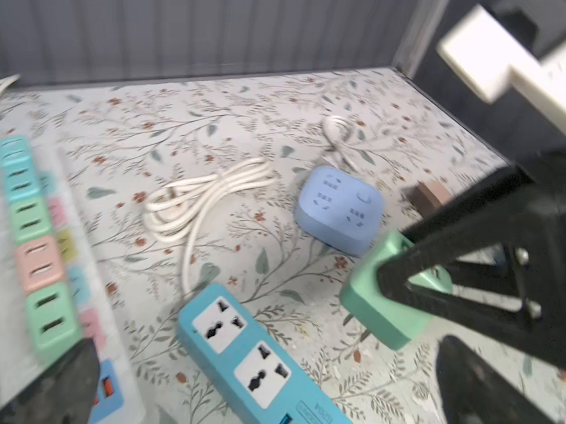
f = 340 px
**In a depth map where nearer surfaces are rendered brighter, which of the blue strip seen at (254, 363) or the pale blue cube socket seen at (340, 208) would appear brighter?**
the blue strip

**Camera's view: is leftward or rightward the way to push the blue strip seen at (254, 363) so it ends up touching the pale blue cube socket seen at (340, 208)?**
rightward

**If the two objects switched spots, which would shift right in the camera's view, the pale blue cube socket seen at (340, 208) or the blue strip seen at (254, 363)?**
the blue strip

**Were both items moved onto the same ray from the camera without changing their distances, which would be the occluded one, the pale blue cube socket seen at (340, 208) or the blue strip seen at (254, 363)?**
the pale blue cube socket

